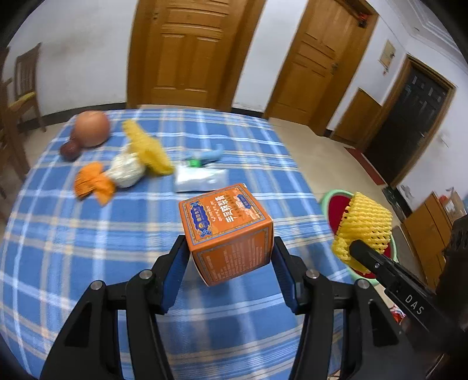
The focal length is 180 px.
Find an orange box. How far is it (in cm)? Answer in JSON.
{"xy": [228, 231], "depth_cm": 9.1}
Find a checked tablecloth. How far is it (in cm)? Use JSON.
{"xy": [88, 240], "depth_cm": 15.4}
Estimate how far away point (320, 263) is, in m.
0.216
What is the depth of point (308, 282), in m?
0.067
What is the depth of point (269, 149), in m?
0.363
